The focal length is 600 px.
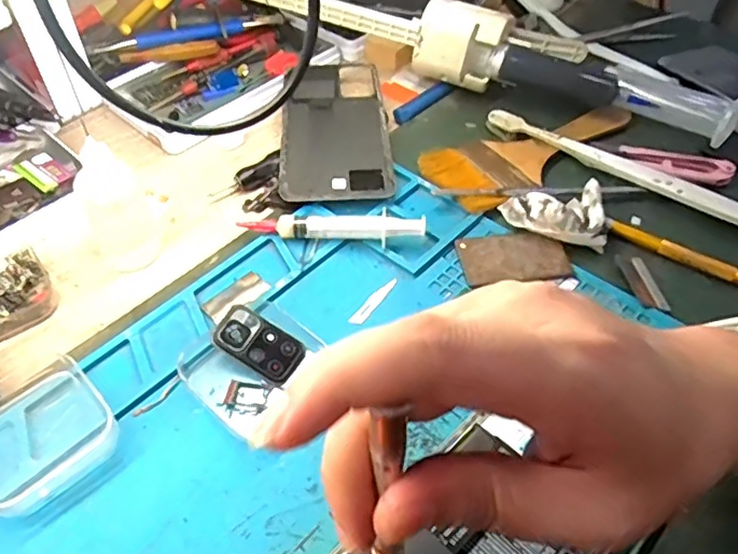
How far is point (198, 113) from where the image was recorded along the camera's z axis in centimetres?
46.6

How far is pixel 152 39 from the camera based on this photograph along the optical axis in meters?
0.465

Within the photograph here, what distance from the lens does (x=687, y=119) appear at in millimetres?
436

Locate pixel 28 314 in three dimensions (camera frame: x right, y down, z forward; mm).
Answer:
(-191, 21, 323)

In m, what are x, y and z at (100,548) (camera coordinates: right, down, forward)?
(-0.114, 0.115, 0.247)

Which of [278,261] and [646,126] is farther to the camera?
[646,126]

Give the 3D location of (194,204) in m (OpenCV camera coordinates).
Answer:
(-0.118, -0.049, 0.397)

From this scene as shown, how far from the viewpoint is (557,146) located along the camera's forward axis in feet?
1.388

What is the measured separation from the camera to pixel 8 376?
0.301 meters

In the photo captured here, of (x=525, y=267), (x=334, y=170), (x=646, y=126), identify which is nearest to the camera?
(x=525, y=267)

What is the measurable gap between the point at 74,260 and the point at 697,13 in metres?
1.307

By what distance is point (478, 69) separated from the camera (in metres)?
0.455

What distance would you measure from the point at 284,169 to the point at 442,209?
0.349 ft

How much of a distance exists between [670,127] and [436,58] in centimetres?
17.4

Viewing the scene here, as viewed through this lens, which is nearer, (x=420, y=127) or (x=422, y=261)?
(x=422, y=261)

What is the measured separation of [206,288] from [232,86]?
8.57 inches

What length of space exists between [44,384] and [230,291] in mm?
107

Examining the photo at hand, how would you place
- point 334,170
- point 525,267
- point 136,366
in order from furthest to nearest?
point 334,170
point 525,267
point 136,366

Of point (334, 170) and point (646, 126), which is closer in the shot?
point (334, 170)

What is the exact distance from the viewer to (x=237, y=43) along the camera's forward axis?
50.8 centimetres

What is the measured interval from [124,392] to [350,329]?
120 mm

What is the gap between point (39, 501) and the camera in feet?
0.834

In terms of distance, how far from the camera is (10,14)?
38.4 cm
